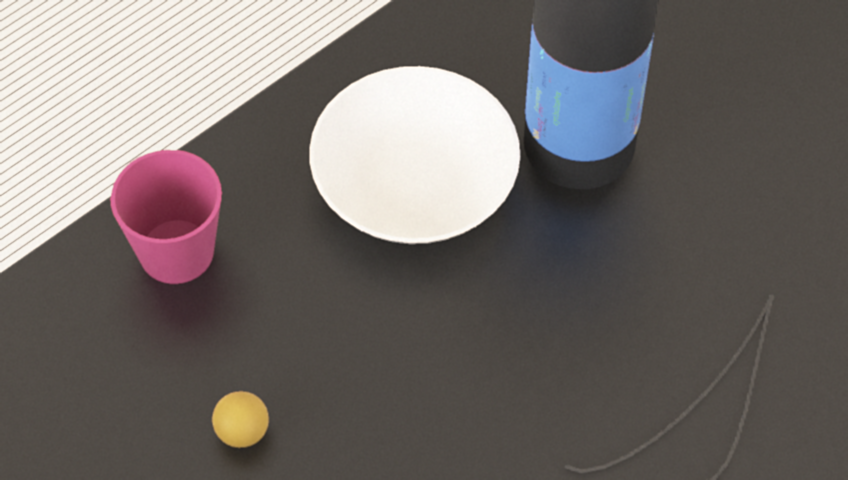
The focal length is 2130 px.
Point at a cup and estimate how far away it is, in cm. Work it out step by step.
Pixel: (169, 211)
Edge pixels: (166, 150), (166, 282)
Size in the image = 282 − 150 = 132 px
Real size ≈ 10.0 cm
Distance = focal length × real size / size in the image = 2130 × 10.0 / 132 = 161.4 cm
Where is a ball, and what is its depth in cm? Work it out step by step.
Pixel: (240, 419)
Edge pixels: (213, 419), (267, 419)
Size in the image = 267 − 213 = 54 px
Real size ≈ 3.8 cm
Distance = focal length × real size / size in the image = 2130 × 3.8 / 54 = 149.9 cm
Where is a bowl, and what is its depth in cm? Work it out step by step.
Pixel: (414, 154)
Edge pixels: (310, 155), (519, 155)
Size in the image = 519 − 310 = 209 px
Real size ≈ 15.9 cm
Distance = focal length × real size / size in the image = 2130 × 15.9 / 209 = 162.0 cm
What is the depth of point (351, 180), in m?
1.65
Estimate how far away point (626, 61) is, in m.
1.52
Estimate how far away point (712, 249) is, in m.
1.62
